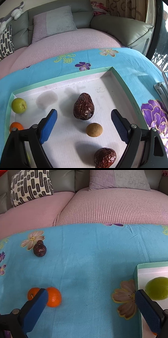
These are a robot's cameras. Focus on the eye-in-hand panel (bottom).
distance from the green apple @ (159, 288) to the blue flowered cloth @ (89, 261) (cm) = 14.6
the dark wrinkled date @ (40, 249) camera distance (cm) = 23.6
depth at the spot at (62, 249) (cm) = 25.2
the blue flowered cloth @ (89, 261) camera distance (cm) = 21.8
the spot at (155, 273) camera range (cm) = 16.8
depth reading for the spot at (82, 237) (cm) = 26.8
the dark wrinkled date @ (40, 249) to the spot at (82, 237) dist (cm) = 11.2
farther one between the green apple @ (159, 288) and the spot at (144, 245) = spot at (144, 245)
